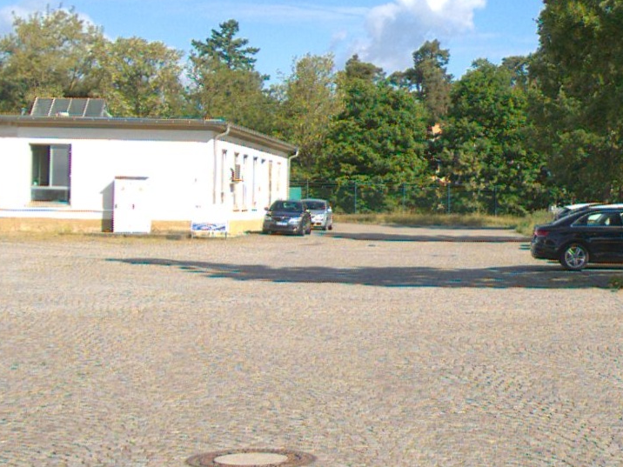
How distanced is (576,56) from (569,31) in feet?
2.46

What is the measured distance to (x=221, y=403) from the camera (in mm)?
11299

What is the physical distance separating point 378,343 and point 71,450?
7001 millimetres

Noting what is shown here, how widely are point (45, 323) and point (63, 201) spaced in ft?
127

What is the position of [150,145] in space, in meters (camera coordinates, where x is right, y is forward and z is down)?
(-6.09, 54.69, -3.20)

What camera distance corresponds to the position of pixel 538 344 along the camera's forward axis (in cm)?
1542

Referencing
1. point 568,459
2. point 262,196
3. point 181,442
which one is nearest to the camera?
point 568,459

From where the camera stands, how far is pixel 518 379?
40.8ft

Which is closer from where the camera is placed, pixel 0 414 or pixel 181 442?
pixel 181 442

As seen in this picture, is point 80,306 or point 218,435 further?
point 80,306

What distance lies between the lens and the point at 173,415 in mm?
10686

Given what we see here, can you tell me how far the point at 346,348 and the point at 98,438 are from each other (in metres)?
5.86

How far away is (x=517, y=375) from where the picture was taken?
502 inches

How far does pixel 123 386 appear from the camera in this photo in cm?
1244

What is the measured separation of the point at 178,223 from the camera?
179 feet

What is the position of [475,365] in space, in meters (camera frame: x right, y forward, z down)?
(1.59, 13.59, 1.22)

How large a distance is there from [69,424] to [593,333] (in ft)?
27.5

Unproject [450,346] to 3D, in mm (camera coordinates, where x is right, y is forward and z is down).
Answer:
(1515, 15344, 1184)

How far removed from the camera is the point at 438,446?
919 centimetres

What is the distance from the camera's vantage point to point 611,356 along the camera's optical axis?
14.2 meters

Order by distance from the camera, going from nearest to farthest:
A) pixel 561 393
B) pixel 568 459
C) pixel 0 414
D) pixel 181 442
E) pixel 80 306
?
1. pixel 568 459
2. pixel 181 442
3. pixel 0 414
4. pixel 561 393
5. pixel 80 306

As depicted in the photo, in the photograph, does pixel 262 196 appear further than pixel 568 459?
Yes

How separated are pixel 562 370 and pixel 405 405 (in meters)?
2.70
